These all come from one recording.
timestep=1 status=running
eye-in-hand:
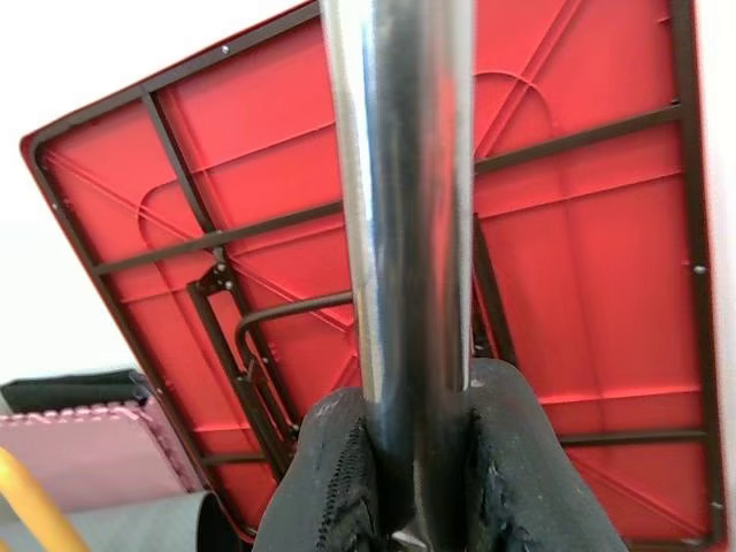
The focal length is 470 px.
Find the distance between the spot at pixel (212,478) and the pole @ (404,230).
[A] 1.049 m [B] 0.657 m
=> [A] 1.049 m
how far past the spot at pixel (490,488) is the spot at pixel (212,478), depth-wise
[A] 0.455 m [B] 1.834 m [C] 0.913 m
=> [C] 0.913 m
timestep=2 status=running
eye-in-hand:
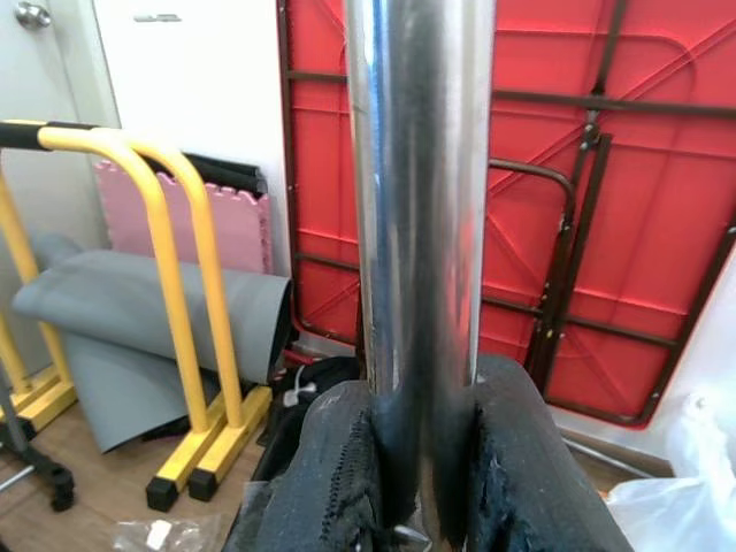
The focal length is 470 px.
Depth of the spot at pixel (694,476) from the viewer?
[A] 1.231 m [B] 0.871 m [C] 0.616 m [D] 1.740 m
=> [B] 0.871 m
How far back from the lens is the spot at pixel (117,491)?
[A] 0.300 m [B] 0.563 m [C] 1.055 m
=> [C] 1.055 m
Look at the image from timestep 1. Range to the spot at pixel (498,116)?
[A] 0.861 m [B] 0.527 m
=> [B] 0.527 m
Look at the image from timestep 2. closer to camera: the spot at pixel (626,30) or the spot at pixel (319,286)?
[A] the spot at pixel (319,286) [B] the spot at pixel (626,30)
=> [B] the spot at pixel (626,30)
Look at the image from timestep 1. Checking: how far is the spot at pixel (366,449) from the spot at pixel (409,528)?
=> 0.016 m
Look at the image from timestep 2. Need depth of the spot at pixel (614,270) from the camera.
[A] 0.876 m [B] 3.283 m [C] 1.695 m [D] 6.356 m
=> [A] 0.876 m
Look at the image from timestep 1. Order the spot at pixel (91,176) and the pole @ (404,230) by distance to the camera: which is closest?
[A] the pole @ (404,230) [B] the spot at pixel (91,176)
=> [A] the pole @ (404,230)
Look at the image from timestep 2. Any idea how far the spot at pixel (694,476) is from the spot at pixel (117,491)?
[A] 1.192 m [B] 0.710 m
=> [A] 1.192 m
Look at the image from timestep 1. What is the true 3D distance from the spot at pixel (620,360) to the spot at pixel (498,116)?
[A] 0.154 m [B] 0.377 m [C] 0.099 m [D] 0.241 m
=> [B] 0.377 m
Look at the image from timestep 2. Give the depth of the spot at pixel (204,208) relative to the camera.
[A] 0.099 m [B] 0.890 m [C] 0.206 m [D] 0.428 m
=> [B] 0.890 m
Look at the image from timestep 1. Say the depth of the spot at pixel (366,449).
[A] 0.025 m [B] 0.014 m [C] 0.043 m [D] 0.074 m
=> [D] 0.074 m
